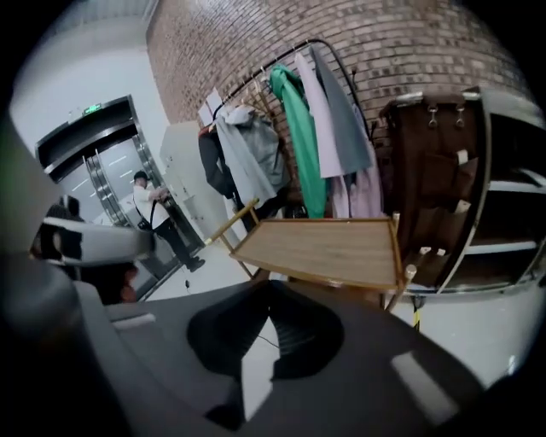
Is the stand @ (328, 248) less than 26 centimeters away from where the picture was taken? Answer yes or no. -> No
How far away does the point at (192, 188) sit from the point where this was shot? -> Depth: 138.6 centimeters.
Say how far the point at (192, 188) is from the stand @ (328, 248). -> It's about 158.7 centimeters.
From where the camera is, is the point at (248, 160) the more distant one compared to the point at (160, 210)? Answer yes or no. -> No
i need the depth for the point at (194, 281) -> The depth is 147.3 centimeters.
